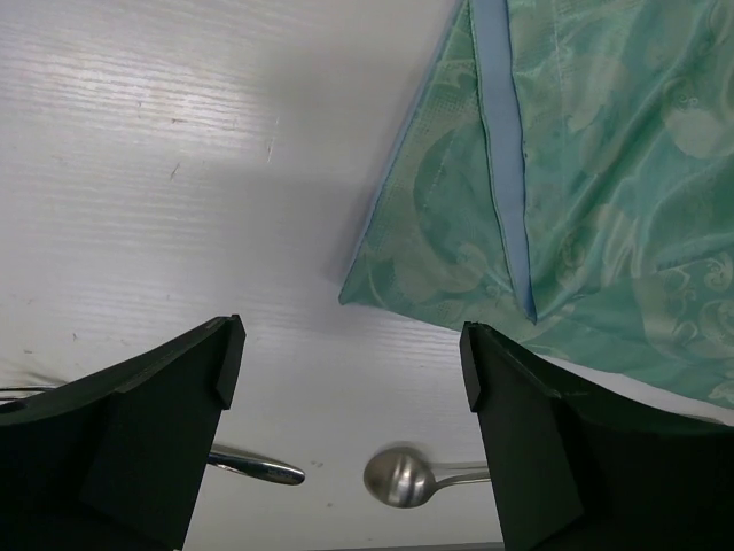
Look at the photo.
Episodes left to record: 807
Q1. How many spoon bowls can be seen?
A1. One

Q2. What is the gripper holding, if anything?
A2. Nothing

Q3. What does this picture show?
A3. A green patterned cloth with a blue underside or edging lies on a white wood-grained surface near a metal spoon and another metal handle, with two black gripper fingers in front.

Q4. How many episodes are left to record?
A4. 807 episodes

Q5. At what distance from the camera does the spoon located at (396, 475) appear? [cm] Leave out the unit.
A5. 32.1

